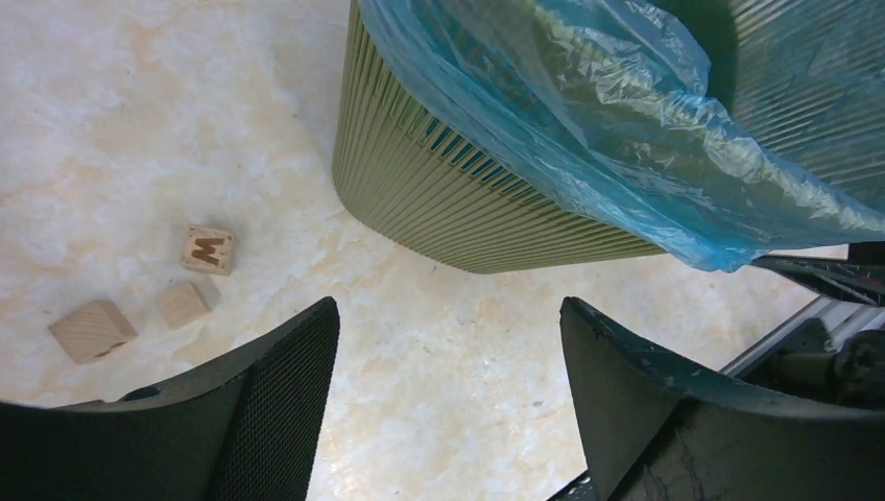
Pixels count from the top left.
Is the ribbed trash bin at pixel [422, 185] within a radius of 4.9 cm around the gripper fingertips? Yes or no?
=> no
